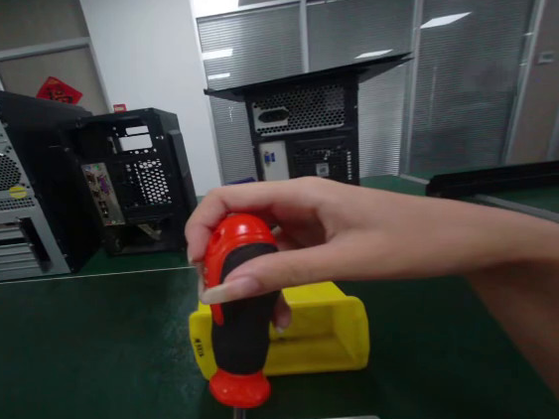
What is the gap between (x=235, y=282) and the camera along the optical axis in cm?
10.8

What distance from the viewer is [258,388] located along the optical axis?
0.136 meters

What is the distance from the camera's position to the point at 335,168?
0.551m

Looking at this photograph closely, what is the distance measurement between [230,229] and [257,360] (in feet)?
0.250

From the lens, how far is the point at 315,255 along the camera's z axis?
11.7cm

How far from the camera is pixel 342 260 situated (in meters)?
0.118

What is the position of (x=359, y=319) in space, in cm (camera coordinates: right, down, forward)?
(6.5, 12.5, 29.0)

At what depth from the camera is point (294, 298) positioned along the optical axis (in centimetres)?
30.3

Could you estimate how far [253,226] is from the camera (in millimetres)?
134

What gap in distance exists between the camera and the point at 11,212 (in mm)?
440

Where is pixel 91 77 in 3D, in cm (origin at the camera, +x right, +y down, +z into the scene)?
(-174.7, -167.5, 259.8)

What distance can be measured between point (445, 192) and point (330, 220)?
86.3 cm

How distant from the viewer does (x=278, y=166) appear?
0.559 m

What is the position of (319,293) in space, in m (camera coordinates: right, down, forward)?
(0.035, 0.105, 0.308)

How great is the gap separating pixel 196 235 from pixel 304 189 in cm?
5.1
